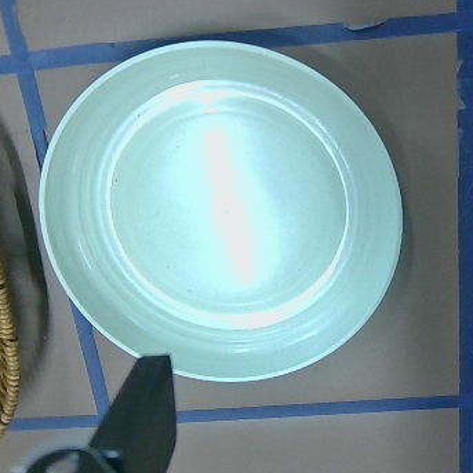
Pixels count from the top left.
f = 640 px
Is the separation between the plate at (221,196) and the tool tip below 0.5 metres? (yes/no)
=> Yes.
